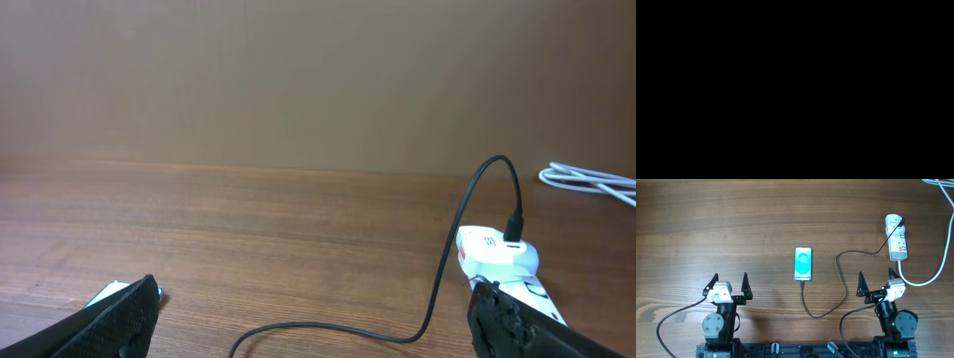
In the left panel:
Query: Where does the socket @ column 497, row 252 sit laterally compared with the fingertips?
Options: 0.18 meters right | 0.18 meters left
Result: 0.18 meters right
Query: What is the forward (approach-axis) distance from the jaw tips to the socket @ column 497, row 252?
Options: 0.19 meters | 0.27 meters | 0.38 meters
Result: 0.19 meters
